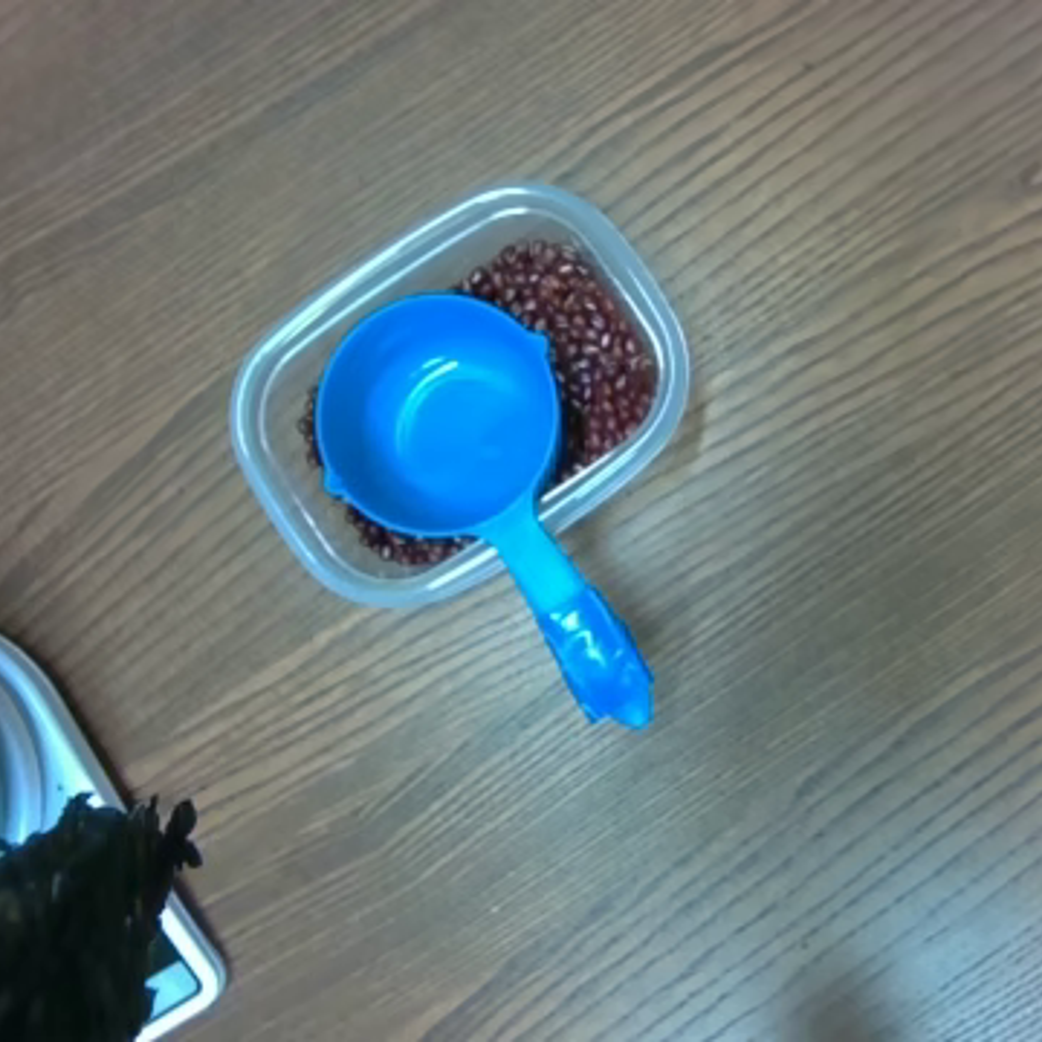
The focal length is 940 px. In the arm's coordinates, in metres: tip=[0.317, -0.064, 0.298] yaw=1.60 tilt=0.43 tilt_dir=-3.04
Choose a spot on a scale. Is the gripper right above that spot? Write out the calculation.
Scale: pixel (53, 768)
Going straight down, the gripper lands at: (655, 601)
Offset right in the picture ≈ -0.254 m
Offset up in the picture ≈ -0.073 m
Picture right, in the arm's axes = (cos(yaw), sin(yaw)) = (cos(1.60), sin(1.60)) = (-0.029, 1.000)
Picture up, in the arm's axes = (-sin(yaw), cos(yaw)) = (-1.000, -0.029)
Move = offset right × picture right + offset up × picture up = -0.254 × (-0.029, 1.000) + (-0.073) × (-1.000, -0.029) = (0.080, -0.252) m
Target = tip + move = (0.317, -0.064) + (0.080, -0.252) = (0.397, -0.316) m
Length of the move = √(0.080² + (-0.252)²) = 0.264 m
Lined up (within 0.02 m)? 0.264 ≥ 0.02, so no
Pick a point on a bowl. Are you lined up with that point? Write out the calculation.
Bowl: pixel (505, 215)
Going straight down, the gripper lands at: (655, 601)
Offset right in the picture ≈ -0.056 m
Offset up in the picture ≈ 0.147 m
Picture right, in the arm's axes = (cos(yaw), sin(yaw)) = (cos(1.60), sin(1.60)) = (-0.029, 1.000)
Picture up, in the arm's axes = (-sin(yaw), cos(yaw)) = (-1.000, -0.029)
Move = offset right × picture right + offset up × picture up = -0.056 × (-0.029, 1.000) + 0.147 × (-1.000, -0.029) = (-0.145, -0.060) m
Target = tip + move = (0.317, -0.064) + (-0.145, -0.060) = (0.172, -0.124) m
Length of the move = √((-0.145)² + (-0.060)²) = 0.157 m
Lined up (within 0.02 m)? 0.157 ≥ 0.02, so no
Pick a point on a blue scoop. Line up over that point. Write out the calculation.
Blue scoop: pixel (441, 395)
Going straight down, the gripper lands at: (655, 601)
Offset right in the picture ≈ -0.086 m
Offset up in the picture ≈ 0.085 m
Picture right, in the arm's axes = (cos(yaw), sin(yaw)) = (cos(1.60), sin(1.60)) = (-0.029, 1.000)
Picture up, in the arm's axes = (-sin(yaw), cos(yaw)) = (-1.000, -0.029)
Move = offset right × picture right + offset up × picture up = -0.086 × (-0.029, 1.000) + 0.085 × (-1.000, -0.029) = (-0.083, -0.088) m
Target = tip + move = (0.317, -0.064) + (-0.083, -0.088) = (0.234, -0.152) m
Length of the move = √((-0.083)² + (-0.088)²) = 0.121 m
Lined up before the move (within 0.02 m)? 0.121 ≥ 0.02, so no
